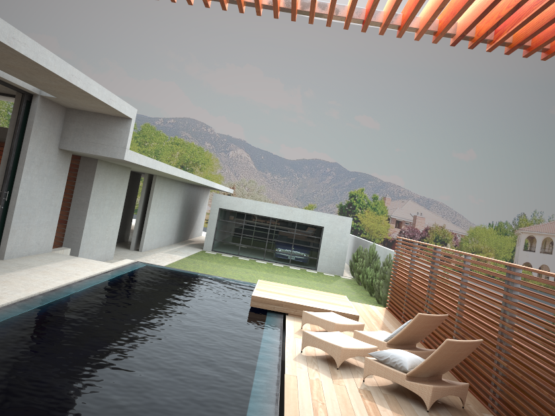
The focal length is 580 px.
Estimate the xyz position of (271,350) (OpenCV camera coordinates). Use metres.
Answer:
(-0.09, 1.92, 8.14)

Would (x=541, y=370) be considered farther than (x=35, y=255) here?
No

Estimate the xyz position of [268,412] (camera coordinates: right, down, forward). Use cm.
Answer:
(-9, 192, 575)

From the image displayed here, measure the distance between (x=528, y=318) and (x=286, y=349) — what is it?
10.7ft

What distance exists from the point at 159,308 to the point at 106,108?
444 centimetres

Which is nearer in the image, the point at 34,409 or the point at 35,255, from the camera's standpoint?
the point at 34,409

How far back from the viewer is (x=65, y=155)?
518 inches

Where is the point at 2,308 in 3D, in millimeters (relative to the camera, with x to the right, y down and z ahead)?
(-3582, 1303, 7667)

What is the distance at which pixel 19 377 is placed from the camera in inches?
211

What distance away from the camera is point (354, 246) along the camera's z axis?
34397 mm

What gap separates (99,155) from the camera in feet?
41.9

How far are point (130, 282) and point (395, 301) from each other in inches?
239

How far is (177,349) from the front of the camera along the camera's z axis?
7315 millimetres

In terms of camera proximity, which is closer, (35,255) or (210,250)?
(35,255)

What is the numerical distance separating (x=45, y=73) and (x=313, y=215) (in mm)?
20621

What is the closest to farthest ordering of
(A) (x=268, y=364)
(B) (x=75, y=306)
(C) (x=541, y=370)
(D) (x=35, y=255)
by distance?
(C) (x=541, y=370) → (A) (x=268, y=364) → (B) (x=75, y=306) → (D) (x=35, y=255)

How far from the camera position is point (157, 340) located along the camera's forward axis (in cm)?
757

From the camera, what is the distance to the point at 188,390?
233 inches

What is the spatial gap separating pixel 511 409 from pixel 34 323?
18.4ft

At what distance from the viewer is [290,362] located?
773cm

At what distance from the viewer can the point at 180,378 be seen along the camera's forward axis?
20.5ft

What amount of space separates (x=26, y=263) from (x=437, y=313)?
7.69 meters

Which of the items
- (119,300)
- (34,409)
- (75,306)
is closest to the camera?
(34,409)
